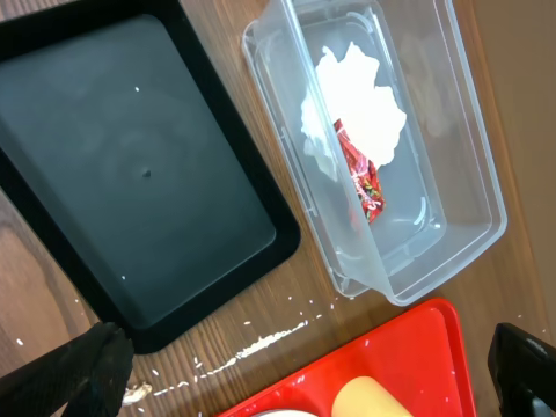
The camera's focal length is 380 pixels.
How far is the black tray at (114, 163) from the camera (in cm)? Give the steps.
Real size ~ 20.5 cm
Edges: (22, 215), (217, 75)
Size in pixels = sqrt((217 - 22)**2 + (215 - 75)**2) = 240 px
Depth = focal length * real size / size in pixels = 380 * 20.5 / 240 = 32.5 cm
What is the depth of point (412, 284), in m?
0.371
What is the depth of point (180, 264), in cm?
35.8
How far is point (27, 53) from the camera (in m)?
0.300
